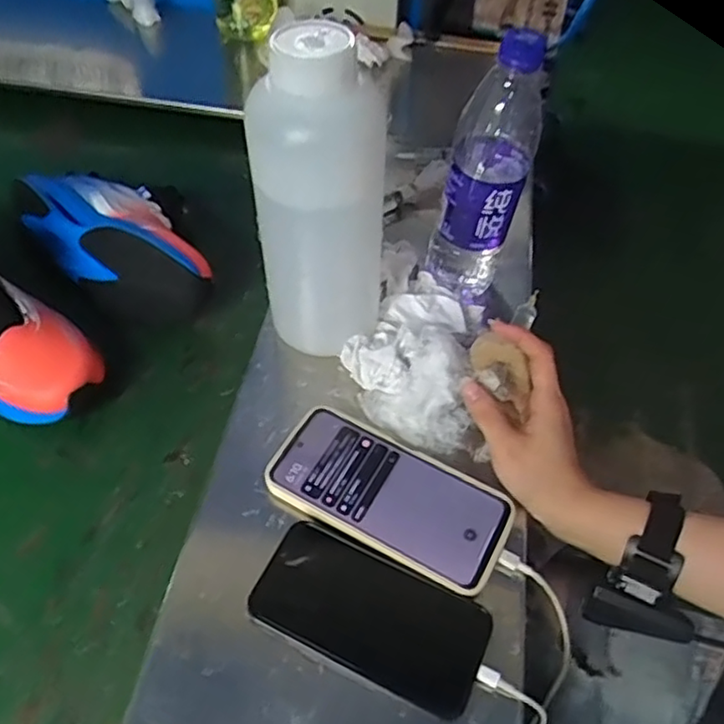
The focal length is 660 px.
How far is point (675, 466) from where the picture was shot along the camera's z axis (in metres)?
1.378

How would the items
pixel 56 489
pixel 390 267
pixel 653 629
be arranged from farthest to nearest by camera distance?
1. pixel 390 267
2. pixel 56 489
3. pixel 653 629

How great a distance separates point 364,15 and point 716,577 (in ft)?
2.595

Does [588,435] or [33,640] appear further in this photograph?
[588,435]

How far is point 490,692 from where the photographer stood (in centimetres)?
40.4

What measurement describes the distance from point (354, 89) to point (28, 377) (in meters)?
0.339

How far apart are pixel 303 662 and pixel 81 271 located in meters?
0.411

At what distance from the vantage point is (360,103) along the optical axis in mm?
404

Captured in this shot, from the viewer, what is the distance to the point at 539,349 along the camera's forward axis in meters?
0.467

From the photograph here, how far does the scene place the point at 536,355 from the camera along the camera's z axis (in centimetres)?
47.2

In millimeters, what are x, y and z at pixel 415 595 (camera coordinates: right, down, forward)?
(35, 155, 434)

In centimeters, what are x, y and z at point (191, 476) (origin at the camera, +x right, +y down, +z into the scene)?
(-13.8, 9.2, 52.8)

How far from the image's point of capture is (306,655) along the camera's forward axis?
0.414 metres

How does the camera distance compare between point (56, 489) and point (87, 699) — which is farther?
point (56, 489)

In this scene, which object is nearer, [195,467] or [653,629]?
[653,629]

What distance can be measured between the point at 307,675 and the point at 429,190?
1.558 feet

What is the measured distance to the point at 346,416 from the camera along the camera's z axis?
0.514 meters

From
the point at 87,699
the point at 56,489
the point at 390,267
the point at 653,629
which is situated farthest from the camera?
the point at 390,267

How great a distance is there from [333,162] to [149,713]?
13.87 inches

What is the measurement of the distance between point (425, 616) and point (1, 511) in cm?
33.1

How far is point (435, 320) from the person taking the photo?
56.6cm

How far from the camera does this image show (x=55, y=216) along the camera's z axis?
24.17 inches

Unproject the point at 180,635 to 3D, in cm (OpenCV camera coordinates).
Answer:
(-11.6, 17.4, 41.8)
